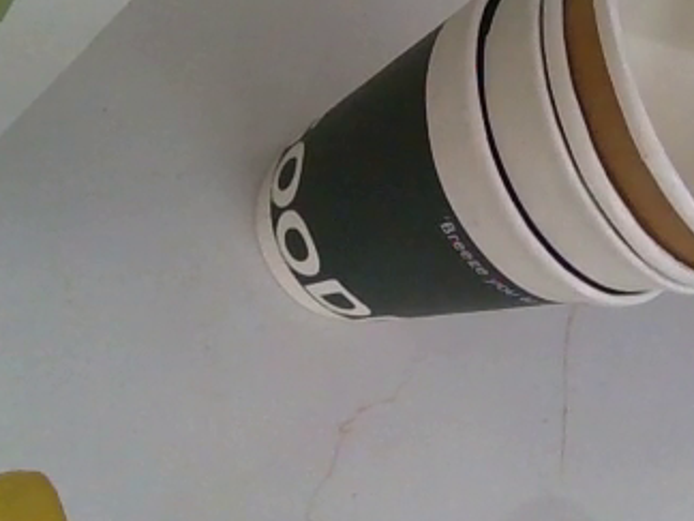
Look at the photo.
Query: Determine whether the white counter at <106, 395> is positioned farther from the camera than the spot at <506, 468>. (Y/N)
Result: N
Query: For this image, is the camera closer to the kraft-brown takeout coffee cup at <622, 116> or not, when compared with the spot at <358, 101>? (Y/N)
Result: Y
Query: Okay, how far behind the spot at <416, 333> does the spot at <609, 320> sit? Give it in centimeters. Leave out the unit.
Result: 6.6
Query: Could you estimate how much farther the spot at <609, 384> is from the camera than the spot at <412, 149>? Give it in centimeters. Leave out the unit.
Result: 16.1
Query: What depth does the camera see the spot at <371, 277> at? Give it in centimeters. Leave out the unit.
Result: 22.4
